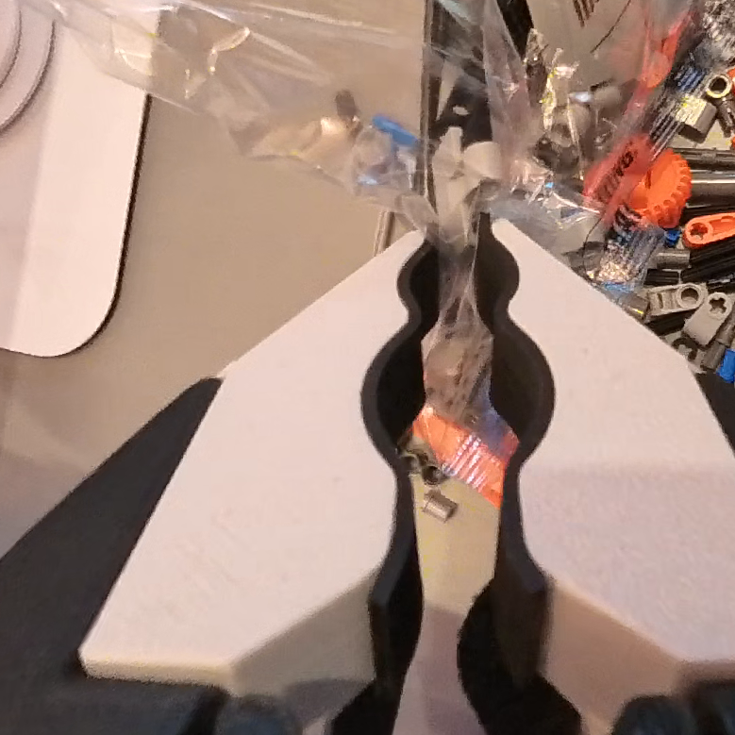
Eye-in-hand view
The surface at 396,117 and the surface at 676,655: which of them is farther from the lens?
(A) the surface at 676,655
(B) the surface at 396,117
(B) the surface at 396,117
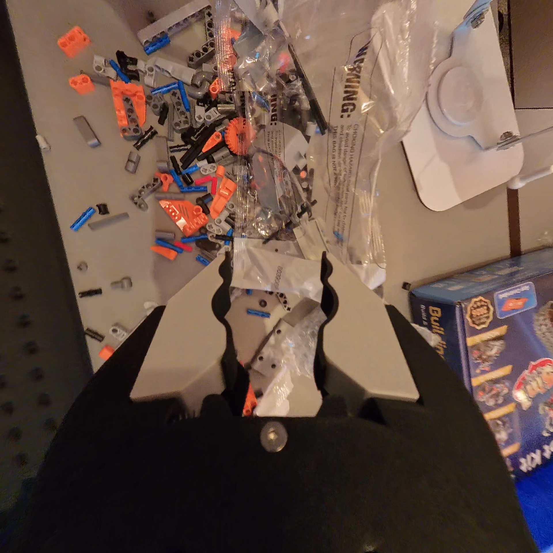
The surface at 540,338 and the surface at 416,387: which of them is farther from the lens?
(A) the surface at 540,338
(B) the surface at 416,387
(A) the surface at 540,338
